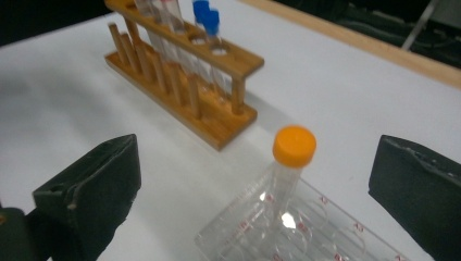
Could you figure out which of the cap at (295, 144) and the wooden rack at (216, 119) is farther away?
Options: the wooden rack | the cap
the wooden rack
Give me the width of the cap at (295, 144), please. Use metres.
0.019 m
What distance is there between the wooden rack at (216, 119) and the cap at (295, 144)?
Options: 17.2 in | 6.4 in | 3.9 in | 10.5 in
6.4 in
